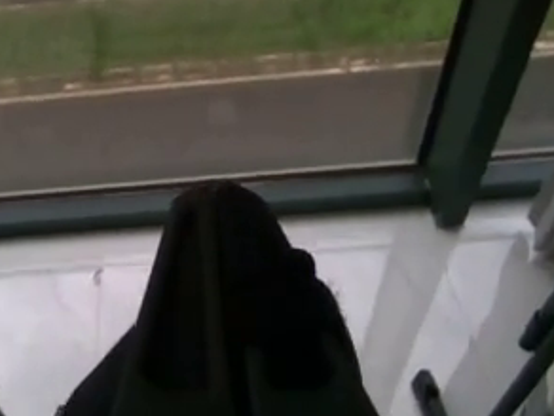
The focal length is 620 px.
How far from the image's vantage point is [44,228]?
58.97 inches

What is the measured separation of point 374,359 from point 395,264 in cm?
29.7

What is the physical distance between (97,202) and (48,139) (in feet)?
0.682

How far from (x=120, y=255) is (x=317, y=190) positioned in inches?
20.63

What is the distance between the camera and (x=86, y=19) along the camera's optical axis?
4.025 feet

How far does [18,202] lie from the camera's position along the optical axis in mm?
1502

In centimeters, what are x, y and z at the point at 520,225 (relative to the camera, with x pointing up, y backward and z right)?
(-4.2, -157.8, 55.6)

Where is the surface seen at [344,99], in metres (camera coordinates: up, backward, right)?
(0.259, -1.555, 0.152)

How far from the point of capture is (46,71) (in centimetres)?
128.7

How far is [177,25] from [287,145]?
1.498 feet

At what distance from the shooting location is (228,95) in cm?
145.9

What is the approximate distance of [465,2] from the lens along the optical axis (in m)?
1.270

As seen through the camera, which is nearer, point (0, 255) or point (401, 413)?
point (401, 413)

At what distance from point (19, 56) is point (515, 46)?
0.948 metres

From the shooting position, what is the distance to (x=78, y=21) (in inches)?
48.26

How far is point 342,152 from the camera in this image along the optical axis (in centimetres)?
167.9

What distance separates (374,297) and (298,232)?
0.792 feet

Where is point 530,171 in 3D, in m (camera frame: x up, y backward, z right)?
(0.078, -1.499, 0.547)

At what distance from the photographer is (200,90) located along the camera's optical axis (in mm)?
1429

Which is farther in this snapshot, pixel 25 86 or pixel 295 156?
pixel 295 156
